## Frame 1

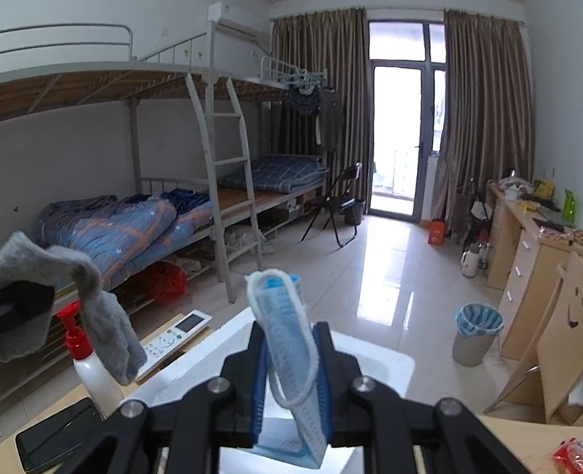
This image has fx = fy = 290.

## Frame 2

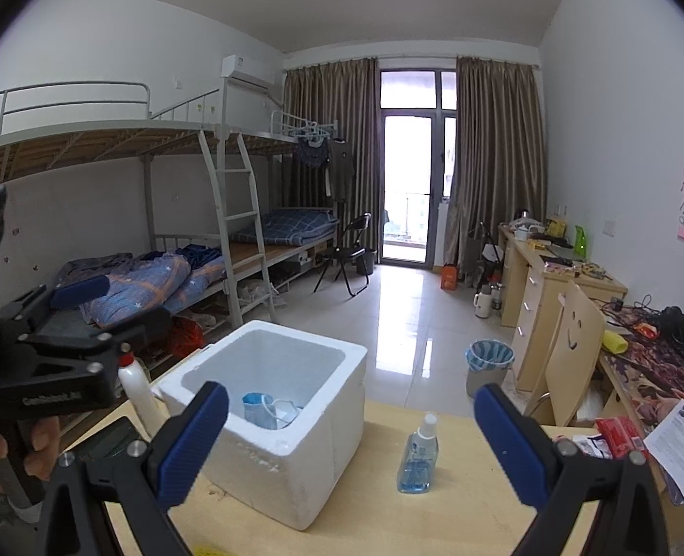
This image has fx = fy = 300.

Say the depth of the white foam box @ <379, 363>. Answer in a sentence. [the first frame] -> The camera sees the white foam box @ <379, 363> at a depth of 0.214 m.
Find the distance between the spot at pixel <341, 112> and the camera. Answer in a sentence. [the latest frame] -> The spot at pixel <341, 112> appears at a camera distance of 3.349 m.
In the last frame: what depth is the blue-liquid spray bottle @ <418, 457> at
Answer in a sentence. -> The distance from the camera to the blue-liquid spray bottle @ <418, 457> is 0.271 m.
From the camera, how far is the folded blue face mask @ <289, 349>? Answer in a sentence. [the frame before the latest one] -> The folded blue face mask @ <289, 349> sits 0.101 m from the camera.
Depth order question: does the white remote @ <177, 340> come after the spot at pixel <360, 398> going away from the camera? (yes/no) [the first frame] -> yes
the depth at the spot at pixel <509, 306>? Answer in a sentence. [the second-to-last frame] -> The range from the camera to the spot at pixel <509, 306> is 1.282 m.
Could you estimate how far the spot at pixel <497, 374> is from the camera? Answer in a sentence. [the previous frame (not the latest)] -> The depth at the spot at pixel <497, 374> is 1.114 m.
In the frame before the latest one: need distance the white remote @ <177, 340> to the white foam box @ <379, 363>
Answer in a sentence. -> The segment joining the white remote @ <177, 340> and the white foam box @ <379, 363> has a length of 0.345 m.
